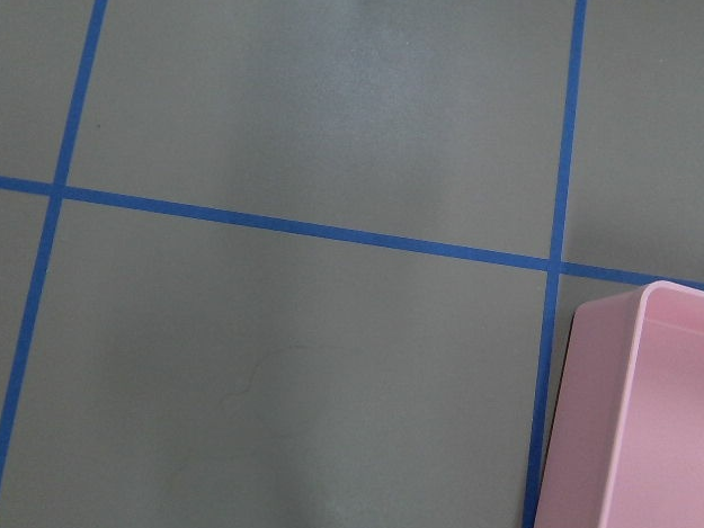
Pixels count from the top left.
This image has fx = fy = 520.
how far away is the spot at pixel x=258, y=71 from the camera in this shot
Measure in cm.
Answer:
43.0 cm
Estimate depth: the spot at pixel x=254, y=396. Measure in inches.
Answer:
15.9 in
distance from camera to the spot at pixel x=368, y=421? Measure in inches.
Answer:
16.0 in
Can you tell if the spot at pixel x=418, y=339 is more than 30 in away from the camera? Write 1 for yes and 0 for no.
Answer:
0
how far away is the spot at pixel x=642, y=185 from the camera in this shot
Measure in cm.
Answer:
44.0 cm
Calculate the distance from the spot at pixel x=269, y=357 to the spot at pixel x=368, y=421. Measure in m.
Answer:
0.092 m
